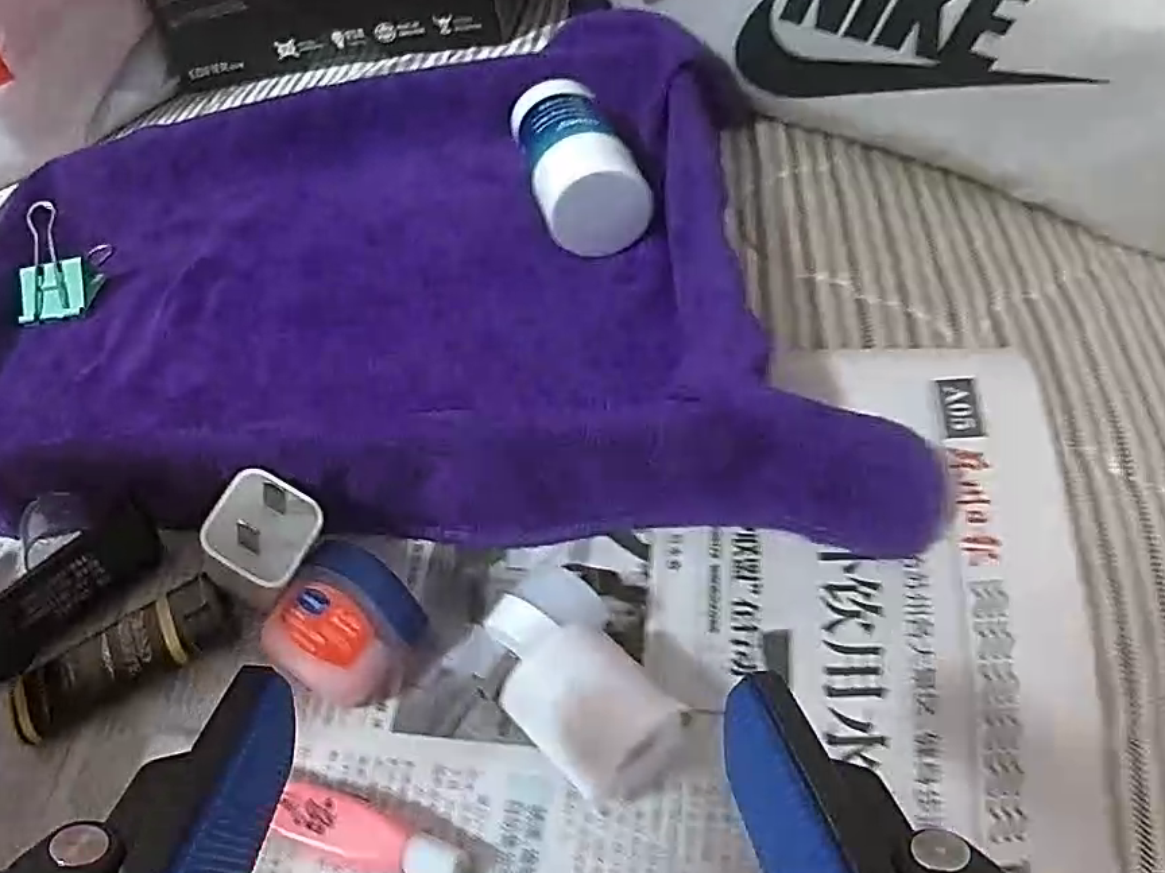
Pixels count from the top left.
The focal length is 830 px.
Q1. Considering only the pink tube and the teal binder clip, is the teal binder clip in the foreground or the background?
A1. the background

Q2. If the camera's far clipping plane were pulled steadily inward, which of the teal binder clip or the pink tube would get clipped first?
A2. the teal binder clip

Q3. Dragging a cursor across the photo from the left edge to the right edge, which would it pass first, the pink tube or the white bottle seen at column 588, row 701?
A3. the pink tube

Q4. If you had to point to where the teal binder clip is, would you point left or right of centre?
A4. left

